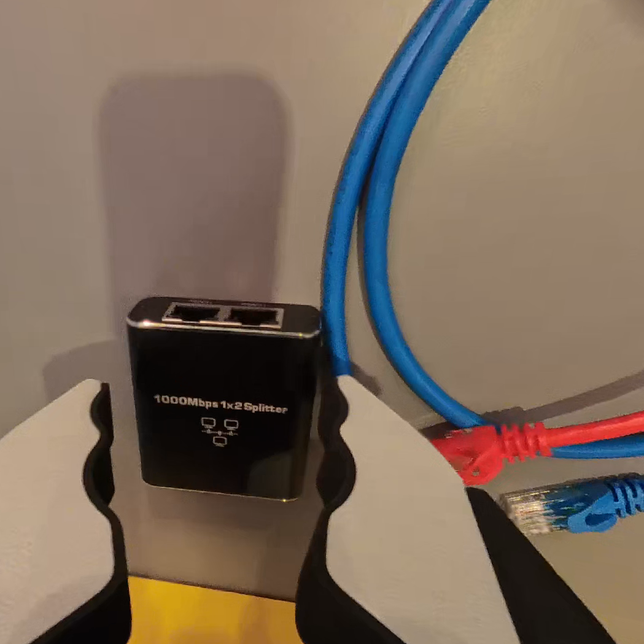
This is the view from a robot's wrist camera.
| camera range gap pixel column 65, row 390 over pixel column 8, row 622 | 4 inches. |
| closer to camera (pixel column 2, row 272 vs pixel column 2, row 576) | Pixel column 2, row 576. |
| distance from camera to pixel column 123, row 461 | 7 inches. |
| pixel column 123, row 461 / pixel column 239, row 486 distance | 2 inches. |
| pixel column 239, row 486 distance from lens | 6 inches. |
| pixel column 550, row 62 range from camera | 5 inches. |
